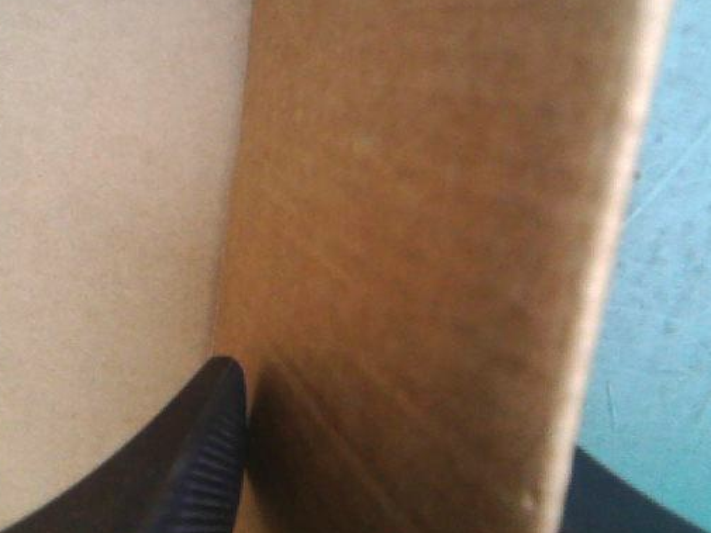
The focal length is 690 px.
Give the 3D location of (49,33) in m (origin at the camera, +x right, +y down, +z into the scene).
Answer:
(-0.066, -0.051, 0.148)

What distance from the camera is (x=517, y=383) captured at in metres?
0.07

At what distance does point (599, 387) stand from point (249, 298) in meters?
0.09

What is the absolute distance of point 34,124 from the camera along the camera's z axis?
0.15m

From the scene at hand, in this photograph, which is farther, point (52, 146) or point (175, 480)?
point (52, 146)

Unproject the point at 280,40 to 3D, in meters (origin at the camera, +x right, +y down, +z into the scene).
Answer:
(-0.014, -0.042, 0.127)

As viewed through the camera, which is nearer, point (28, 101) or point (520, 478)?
point (520, 478)

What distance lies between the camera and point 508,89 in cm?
6.8

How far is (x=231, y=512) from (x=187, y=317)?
64 mm

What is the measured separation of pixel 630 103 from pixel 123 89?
122mm

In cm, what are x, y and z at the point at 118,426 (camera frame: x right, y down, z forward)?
(-5.8, 3.9, 17.1)

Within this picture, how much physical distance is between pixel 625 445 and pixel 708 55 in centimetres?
9.3

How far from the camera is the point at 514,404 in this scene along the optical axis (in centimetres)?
6.8

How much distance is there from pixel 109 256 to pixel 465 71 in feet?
0.37

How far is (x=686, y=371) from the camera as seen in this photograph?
171mm

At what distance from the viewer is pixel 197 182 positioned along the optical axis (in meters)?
0.16

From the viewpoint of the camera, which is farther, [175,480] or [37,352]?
[37,352]

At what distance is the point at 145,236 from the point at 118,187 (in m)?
0.01

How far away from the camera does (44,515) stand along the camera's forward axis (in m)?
0.07

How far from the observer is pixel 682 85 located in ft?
0.51

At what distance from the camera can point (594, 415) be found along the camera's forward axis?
173 millimetres
